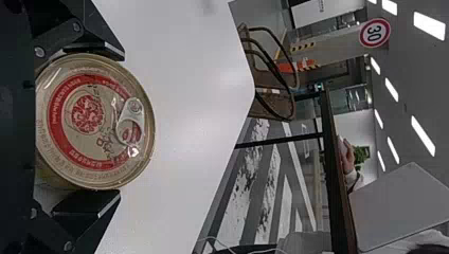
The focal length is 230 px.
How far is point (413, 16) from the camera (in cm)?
443.5
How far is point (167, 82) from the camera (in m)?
0.233
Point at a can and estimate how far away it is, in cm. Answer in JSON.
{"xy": [95, 129], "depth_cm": 12.7}
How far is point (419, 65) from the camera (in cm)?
459.3
